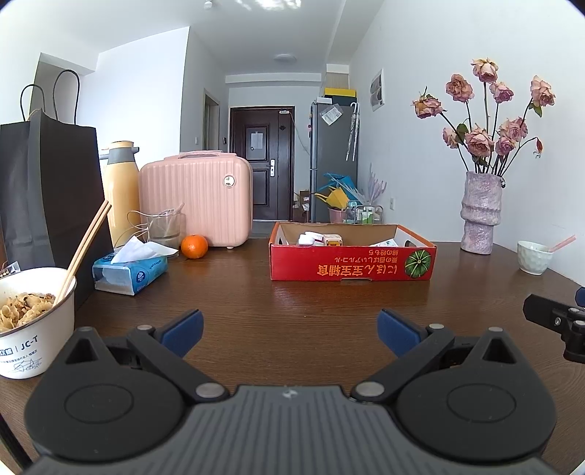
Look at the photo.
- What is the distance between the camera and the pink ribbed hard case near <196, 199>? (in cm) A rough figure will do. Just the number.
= 65
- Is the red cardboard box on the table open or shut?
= Open at the top
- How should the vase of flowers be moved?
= Hold the vase firmly and keep it upright
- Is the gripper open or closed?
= The gripper is open, with its two jaws apart.
